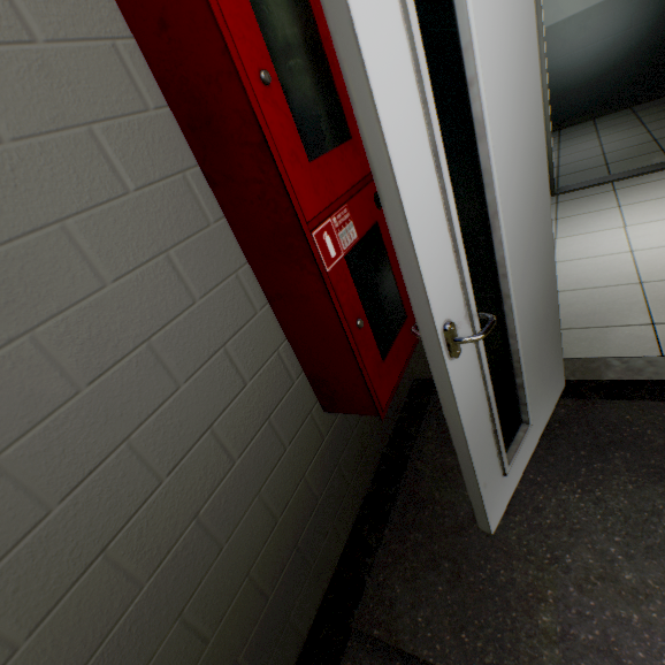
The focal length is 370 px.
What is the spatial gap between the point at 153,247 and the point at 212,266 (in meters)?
0.20

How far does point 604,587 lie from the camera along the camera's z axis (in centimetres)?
127

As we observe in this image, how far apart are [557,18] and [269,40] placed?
25.5 ft

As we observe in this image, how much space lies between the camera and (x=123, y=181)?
95 cm

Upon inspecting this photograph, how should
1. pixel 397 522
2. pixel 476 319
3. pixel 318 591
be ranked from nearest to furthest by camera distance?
pixel 476 319 < pixel 318 591 < pixel 397 522

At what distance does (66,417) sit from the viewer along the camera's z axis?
80 cm

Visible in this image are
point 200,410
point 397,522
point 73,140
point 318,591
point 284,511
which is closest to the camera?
point 73,140

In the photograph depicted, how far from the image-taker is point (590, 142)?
225 inches

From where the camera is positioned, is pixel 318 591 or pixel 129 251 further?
pixel 318 591

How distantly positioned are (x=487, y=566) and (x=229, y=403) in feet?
3.93

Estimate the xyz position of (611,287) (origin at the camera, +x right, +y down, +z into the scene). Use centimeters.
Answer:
(193, -31, 265)

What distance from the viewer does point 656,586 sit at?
1.23 meters

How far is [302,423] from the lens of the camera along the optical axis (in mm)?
1503

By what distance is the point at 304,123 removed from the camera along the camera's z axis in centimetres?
116

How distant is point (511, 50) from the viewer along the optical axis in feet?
3.98

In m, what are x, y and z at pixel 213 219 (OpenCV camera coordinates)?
(-0.39, -0.36, 1.19)

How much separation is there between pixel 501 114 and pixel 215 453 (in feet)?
4.57

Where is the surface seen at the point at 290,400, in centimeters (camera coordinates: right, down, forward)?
(-17, 27, 145)

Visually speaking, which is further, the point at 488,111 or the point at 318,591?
the point at 318,591

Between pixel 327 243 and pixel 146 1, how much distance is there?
0.76m

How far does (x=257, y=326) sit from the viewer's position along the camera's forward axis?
1325mm

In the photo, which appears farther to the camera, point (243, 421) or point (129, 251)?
point (243, 421)

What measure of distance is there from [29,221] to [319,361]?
0.97 meters
